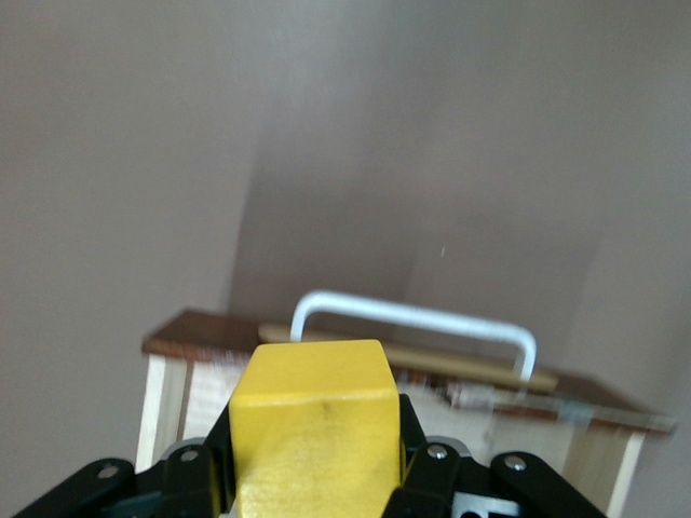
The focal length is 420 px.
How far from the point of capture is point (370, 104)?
1.263 ft

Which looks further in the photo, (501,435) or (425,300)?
(425,300)

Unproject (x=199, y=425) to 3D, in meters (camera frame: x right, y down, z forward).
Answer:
(-0.106, 0.118, 0.297)

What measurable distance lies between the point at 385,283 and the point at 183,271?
19.9 centimetres

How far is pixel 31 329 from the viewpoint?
1.326 ft

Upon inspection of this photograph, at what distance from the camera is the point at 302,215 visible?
401 mm

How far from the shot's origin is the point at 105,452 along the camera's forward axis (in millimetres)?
435

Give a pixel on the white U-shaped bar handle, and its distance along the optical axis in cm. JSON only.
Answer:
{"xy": [417, 317], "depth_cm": 26.9}

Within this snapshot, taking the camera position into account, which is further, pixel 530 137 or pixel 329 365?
pixel 530 137

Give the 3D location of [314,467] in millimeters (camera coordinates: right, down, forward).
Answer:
(-10, 60, 120)

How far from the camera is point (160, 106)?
0.375 metres

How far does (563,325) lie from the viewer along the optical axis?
43.9cm

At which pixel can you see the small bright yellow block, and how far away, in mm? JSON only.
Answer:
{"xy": [315, 414], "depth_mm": 120}

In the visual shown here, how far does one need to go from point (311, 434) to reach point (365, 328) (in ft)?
1.018

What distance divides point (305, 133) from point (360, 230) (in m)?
0.105

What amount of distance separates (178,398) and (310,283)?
6.75 inches

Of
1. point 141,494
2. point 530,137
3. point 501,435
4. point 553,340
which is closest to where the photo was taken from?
point 141,494

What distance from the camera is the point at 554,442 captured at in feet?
1.056

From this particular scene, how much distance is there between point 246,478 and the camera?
12.0cm
